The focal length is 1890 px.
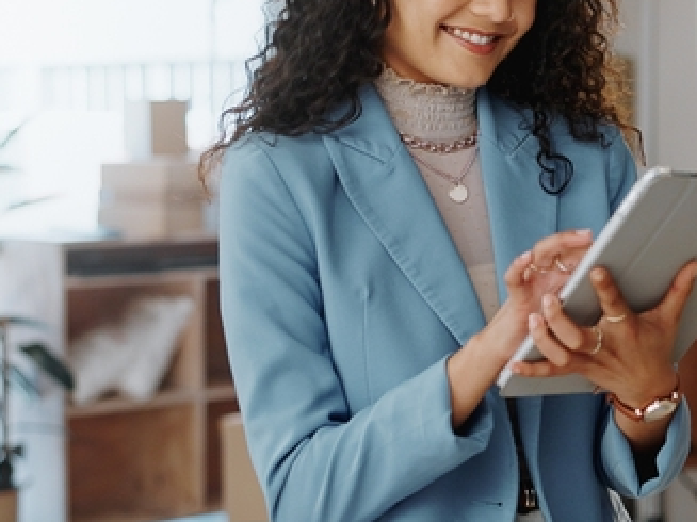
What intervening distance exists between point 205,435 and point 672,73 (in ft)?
6.07

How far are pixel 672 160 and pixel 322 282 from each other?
4139mm

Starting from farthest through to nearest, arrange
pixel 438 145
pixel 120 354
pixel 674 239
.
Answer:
pixel 120 354, pixel 438 145, pixel 674 239

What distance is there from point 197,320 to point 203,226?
0.30 metres

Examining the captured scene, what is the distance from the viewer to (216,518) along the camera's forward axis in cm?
624

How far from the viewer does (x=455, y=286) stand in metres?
1.66

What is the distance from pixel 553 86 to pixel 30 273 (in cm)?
423

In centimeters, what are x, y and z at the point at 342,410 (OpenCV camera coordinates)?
(-1, 13, 165)

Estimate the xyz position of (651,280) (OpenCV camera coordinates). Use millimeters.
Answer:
(246, 16, 1523)

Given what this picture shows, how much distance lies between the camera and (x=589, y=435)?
1.69 metres

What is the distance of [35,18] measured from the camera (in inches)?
251

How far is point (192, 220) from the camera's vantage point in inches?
236

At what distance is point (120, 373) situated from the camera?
5.89 m

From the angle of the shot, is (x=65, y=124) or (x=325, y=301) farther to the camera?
(x=65, y=124)

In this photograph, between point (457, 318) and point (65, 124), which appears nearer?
point (457, 318)

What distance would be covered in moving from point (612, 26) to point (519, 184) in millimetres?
277

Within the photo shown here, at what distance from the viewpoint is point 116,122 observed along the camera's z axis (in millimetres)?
6512

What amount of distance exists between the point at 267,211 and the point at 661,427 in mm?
394

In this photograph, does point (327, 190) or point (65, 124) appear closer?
point (327, 190)

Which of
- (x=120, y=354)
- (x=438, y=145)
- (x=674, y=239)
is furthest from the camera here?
(x=120, y=354)

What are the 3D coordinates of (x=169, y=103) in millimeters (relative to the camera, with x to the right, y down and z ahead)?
(-553, -491, 5980)

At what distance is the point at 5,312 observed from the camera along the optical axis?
6033 mm

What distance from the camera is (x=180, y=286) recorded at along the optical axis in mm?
5974
